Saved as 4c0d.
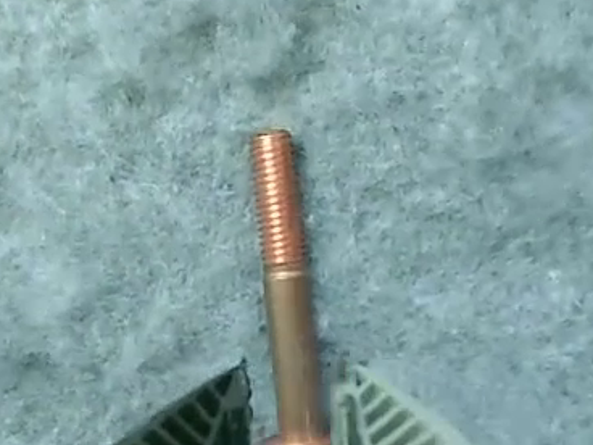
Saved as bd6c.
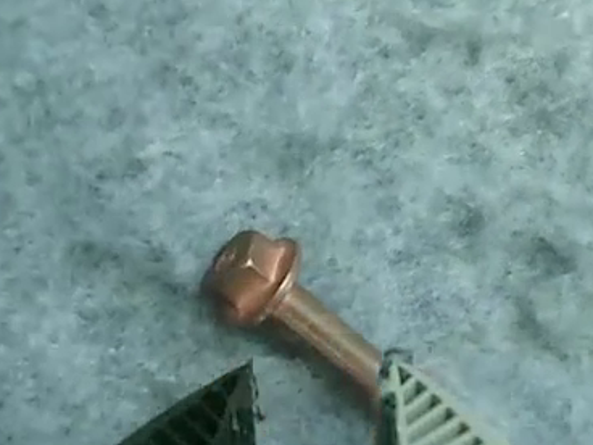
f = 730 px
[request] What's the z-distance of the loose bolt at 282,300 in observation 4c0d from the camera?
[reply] Maybe 14.8 cm.
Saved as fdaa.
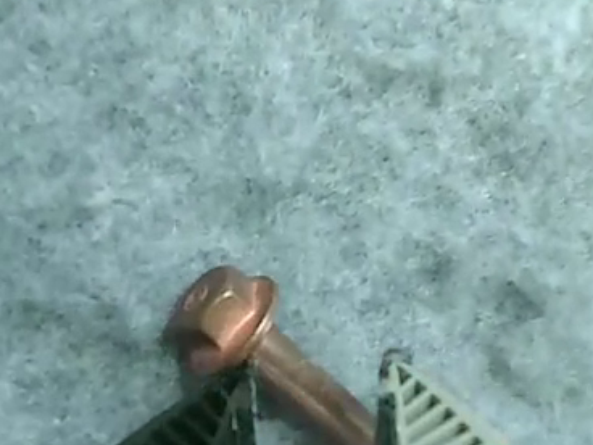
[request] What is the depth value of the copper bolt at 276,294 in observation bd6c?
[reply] Roughly 12.9 cm.
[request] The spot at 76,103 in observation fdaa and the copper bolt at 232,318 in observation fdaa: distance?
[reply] My estimate is 4.2 cm.
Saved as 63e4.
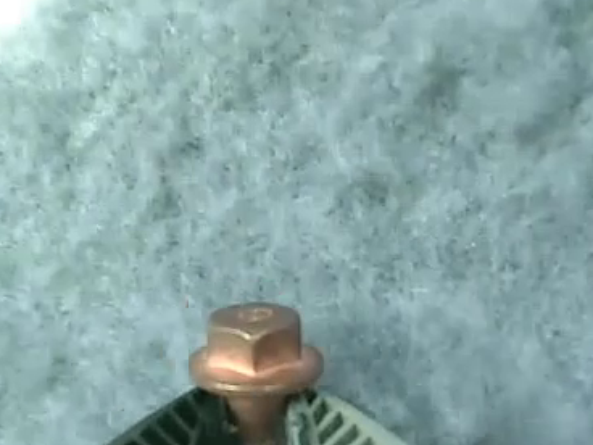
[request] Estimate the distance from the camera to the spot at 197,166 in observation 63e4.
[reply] I'd say 13.4 cm.
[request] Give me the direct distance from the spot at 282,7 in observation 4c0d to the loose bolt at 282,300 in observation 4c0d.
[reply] Straight line: 6.0 cm.
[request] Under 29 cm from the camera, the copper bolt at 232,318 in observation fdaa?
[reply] yes
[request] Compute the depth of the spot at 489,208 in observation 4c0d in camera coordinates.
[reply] The spot at 489,208 in observation 4c0d sits about 15.6 cm away.
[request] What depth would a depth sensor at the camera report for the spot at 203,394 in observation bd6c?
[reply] 11.6 cm or so.
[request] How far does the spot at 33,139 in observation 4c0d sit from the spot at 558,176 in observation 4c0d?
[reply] It comes to 11.1 cm.
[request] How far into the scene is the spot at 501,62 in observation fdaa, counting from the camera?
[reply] The camera is 14.6 cm from the spot at 501,62 in observation fdaa.
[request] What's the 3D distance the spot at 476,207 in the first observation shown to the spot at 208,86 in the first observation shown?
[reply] Around 6.2 cm, point to point.
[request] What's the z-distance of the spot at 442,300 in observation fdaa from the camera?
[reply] Estimated at 14.4 cm.
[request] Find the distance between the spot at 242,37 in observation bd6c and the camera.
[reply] The depth is 13.3 cm.
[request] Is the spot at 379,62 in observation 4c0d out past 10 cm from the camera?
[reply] yes
